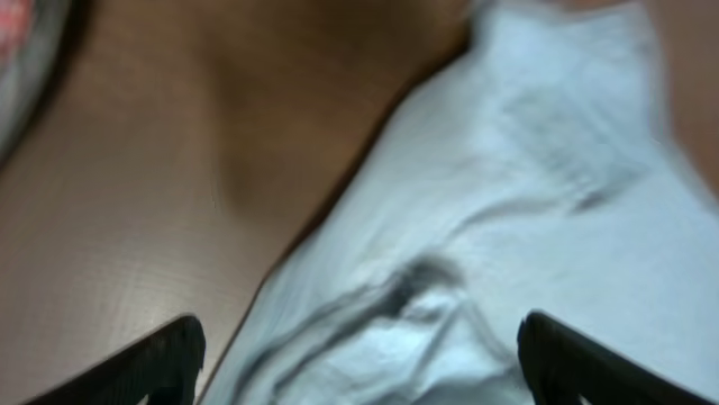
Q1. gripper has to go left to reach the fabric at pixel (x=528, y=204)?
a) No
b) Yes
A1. a

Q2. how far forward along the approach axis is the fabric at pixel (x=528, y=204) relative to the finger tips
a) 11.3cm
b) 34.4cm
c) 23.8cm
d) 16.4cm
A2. d

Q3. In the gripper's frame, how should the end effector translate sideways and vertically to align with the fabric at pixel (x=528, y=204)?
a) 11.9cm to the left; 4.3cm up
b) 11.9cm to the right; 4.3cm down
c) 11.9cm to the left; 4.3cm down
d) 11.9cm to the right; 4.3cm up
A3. b

